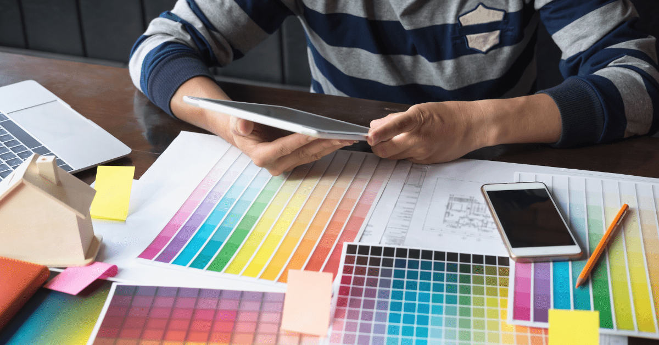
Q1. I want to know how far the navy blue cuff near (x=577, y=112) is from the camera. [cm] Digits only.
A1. 68.8

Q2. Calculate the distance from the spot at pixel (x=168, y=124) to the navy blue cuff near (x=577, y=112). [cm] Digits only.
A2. 47.9

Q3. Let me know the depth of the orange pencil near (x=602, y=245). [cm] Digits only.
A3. 52.8

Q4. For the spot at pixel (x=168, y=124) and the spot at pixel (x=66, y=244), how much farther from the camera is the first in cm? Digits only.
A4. 23.5

